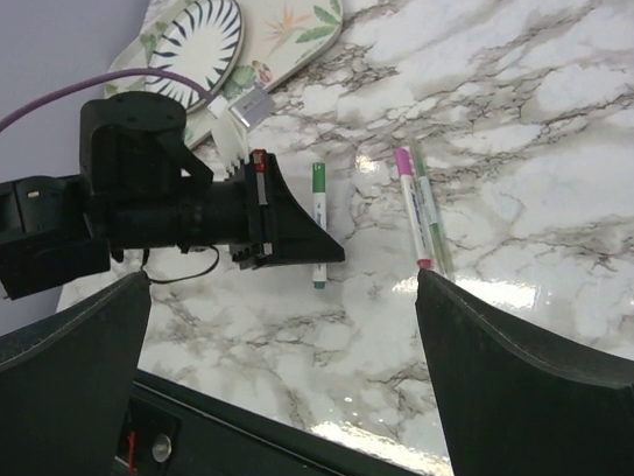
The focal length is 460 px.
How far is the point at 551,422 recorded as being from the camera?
2.81 inches

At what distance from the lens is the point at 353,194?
47.8 cm

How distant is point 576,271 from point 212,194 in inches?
11.39

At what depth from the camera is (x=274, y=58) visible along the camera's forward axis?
59.4 cm

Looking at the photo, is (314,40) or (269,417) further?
(314,40)

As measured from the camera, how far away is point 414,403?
0.39 m

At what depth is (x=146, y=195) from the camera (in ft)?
1.11

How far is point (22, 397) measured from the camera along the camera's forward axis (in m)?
0.08

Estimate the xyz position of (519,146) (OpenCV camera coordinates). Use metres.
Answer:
(0.175, -0.079, 0.399)

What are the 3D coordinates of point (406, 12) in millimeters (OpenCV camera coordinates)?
(99, -251, 504)

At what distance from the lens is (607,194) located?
354mm

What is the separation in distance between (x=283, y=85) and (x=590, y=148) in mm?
358

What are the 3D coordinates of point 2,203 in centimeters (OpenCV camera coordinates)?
(-22.1, -2.4, 31.0)

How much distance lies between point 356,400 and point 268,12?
1.694 feet

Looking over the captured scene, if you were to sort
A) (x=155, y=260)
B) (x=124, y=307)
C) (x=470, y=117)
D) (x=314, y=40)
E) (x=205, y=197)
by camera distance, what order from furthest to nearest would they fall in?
1. (x=155, y=260)
2. (x=314, y=40)
3. (x=470, y=117)
4. (x=205, y=197)
5. (x=124, y=307)

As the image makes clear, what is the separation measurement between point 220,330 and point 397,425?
23.1 centimetres

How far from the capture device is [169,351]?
0.57 m

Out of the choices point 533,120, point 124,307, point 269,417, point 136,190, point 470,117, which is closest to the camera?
point 124,307

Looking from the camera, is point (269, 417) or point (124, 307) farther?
point (269, 417)

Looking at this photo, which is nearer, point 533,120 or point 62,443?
point 62,443

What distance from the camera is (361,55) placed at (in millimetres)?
522

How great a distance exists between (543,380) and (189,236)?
32.9 cm

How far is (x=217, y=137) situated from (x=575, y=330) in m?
0.33
